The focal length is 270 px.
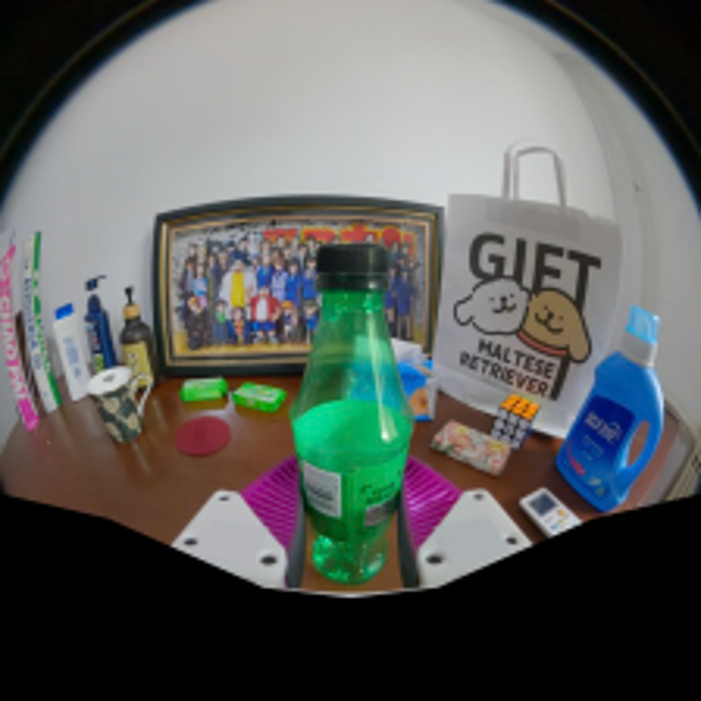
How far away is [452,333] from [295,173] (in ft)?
1.482

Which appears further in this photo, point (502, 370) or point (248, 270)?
point (248, 270)

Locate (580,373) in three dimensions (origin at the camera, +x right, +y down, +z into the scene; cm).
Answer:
(32.9, 3.5, 28.5)

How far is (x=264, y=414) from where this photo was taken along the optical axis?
1.345 feet

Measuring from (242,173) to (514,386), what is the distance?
0.661m

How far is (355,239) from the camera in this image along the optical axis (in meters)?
0.513

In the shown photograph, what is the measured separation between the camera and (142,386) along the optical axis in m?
0.419

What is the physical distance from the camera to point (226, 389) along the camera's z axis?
1.541 feet

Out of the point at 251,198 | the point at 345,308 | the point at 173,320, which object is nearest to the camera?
the point at 345,308

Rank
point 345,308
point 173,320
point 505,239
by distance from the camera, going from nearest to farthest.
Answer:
point 345,308
point 505,239
point 173,320

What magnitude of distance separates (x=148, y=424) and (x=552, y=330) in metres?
0.640

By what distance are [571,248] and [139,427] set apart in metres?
0.693

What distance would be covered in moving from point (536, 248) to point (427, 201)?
321mm

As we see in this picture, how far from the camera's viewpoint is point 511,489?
254mm

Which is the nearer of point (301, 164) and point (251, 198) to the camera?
point (251, 198)

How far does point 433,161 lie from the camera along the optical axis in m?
0.509

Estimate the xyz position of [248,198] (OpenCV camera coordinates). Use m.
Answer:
(-0.195, -0.288, 0.439)

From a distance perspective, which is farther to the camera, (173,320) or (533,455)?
(173,320)

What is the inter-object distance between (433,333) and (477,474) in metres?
0.331

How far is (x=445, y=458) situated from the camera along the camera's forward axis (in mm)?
322

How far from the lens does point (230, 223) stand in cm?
46.8

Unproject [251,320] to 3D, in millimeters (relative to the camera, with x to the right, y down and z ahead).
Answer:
(-192, -56, 506)

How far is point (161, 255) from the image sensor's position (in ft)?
1.421
